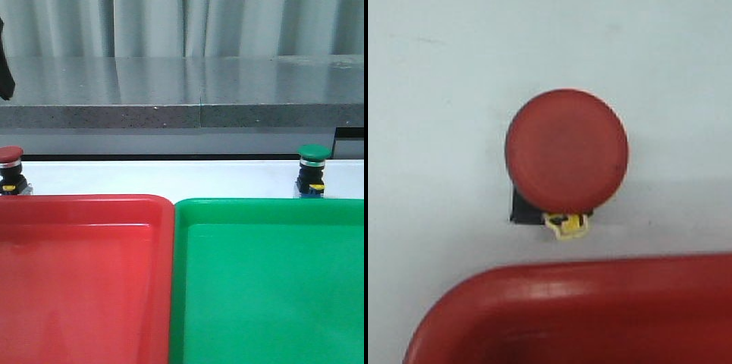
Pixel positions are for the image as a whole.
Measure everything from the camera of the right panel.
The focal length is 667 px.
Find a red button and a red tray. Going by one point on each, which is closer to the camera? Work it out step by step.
Red button: pixel (566, 150), depth ≈ 20.9 cm
Red tray: pixel (665, 273), depth ≈ 24.5 cm
Compare the depths: 20.9 < 24.5
Answer: red button
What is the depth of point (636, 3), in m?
0.310
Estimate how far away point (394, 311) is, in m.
0.255
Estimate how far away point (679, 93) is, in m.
0.300
